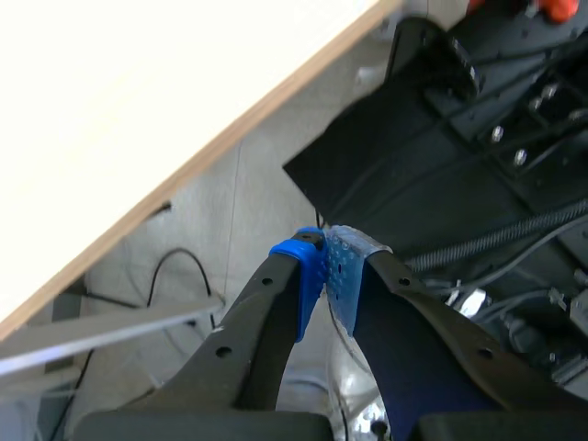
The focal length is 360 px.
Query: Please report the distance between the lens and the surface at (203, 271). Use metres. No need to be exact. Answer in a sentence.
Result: From the lens, the surface at (203, 271) is about 0.91 m away.
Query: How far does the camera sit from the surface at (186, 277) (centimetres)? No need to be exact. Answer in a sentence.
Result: From the viewpoint of this photo, the surface at (186, 277) is 92 cm away.
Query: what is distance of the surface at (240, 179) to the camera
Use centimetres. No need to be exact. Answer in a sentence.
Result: Seen from the camera, the surface at (240, 179) lies at a depth of 92 cm.
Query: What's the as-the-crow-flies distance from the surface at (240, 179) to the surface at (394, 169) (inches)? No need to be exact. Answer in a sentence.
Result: The estimated distance from the surface at (394, 169) to the surface at (240, 179) is 24 in.
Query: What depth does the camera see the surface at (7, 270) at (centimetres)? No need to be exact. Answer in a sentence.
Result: The surface at (7, 270) has a depth from the camera of 17 cm.
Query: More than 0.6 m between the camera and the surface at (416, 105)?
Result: no
